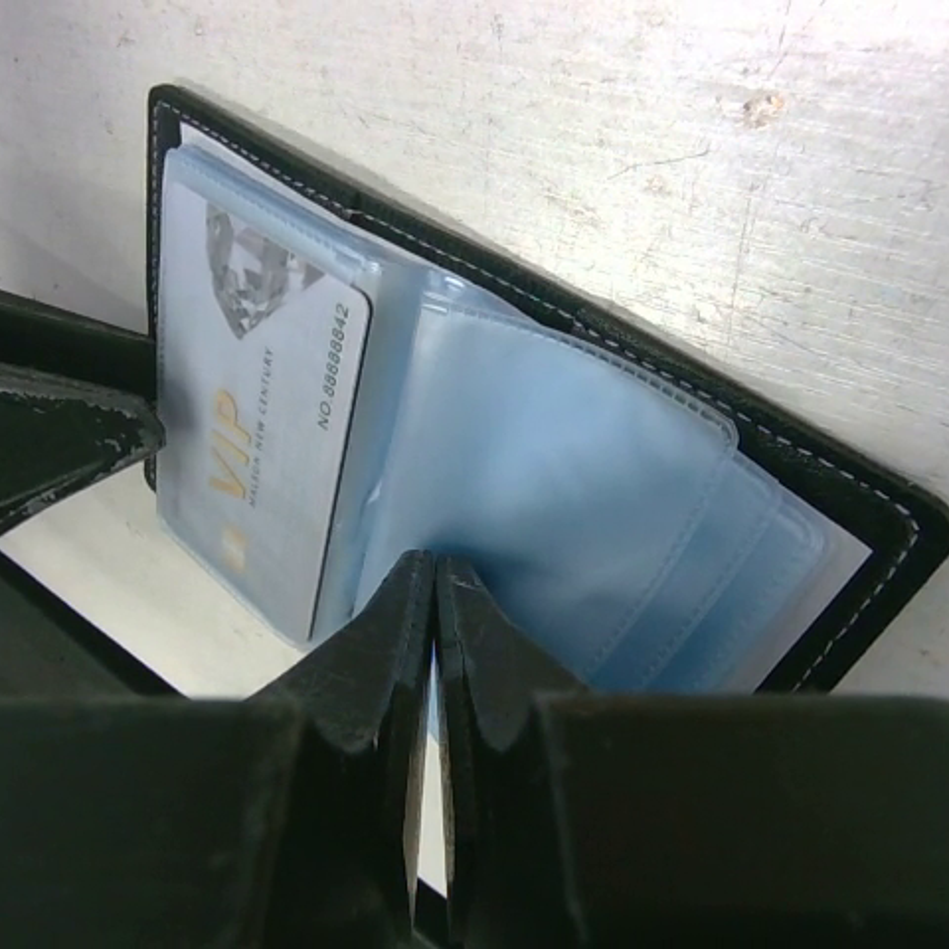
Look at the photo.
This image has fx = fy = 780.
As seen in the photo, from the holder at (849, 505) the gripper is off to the left.
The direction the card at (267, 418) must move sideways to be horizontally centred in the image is right.
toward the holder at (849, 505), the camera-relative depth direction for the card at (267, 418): closer
